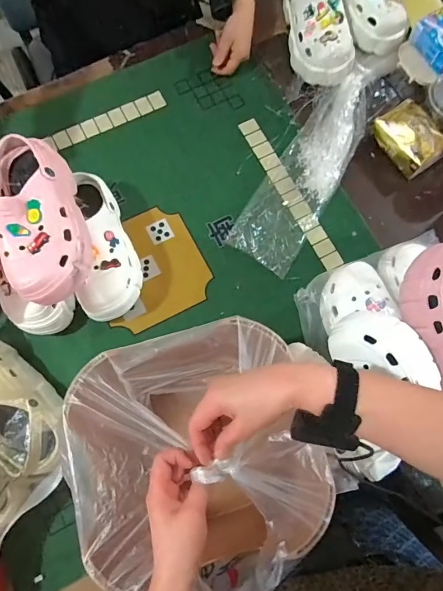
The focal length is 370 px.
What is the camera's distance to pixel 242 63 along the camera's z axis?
0.85 m

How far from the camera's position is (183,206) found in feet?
2.55

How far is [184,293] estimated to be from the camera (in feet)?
2.40

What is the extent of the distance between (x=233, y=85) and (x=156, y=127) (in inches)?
7.80

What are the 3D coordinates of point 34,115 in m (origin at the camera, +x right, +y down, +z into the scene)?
(-0.401, -0.385, 0.839)

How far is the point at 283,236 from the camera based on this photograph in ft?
2.46

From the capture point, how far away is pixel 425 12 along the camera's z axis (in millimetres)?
833

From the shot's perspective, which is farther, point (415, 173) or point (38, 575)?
point (415, 173)

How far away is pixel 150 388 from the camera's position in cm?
46.9

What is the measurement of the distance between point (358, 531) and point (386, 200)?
0.65 meters

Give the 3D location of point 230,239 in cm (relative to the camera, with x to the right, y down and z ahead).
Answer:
(1.9, -11.1, 75.6)

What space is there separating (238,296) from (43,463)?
0.44m

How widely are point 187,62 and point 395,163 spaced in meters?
0.51

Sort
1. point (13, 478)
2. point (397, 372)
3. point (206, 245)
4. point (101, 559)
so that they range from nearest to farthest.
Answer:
point (101, 559)
point (397, 372)
point (13, 478)
point (206, 245)

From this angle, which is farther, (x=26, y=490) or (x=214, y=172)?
(x=214, y=172)

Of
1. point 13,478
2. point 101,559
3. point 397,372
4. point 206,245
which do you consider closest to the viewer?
point 101,559

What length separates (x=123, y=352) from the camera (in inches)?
18.62

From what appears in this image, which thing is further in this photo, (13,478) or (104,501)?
(13,478)

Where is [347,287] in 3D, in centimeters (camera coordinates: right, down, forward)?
(22.4, -1.3, 66.0)

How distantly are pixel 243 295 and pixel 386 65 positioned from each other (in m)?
0.62

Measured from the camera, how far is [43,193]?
553mm

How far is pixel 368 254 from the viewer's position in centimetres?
73.7

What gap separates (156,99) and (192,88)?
0.274ft
